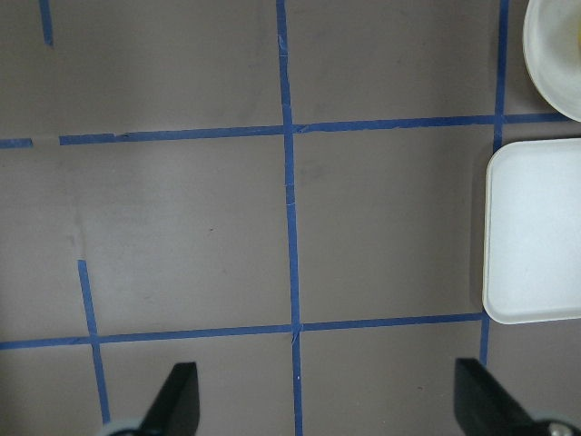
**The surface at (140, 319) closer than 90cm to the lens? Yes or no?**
yes

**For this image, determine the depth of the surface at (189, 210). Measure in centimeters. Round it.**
48cm

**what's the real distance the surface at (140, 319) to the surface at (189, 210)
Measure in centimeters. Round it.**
15cm

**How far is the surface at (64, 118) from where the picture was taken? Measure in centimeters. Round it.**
45cm

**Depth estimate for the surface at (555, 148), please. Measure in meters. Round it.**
0.48m

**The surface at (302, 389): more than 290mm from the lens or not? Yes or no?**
yes

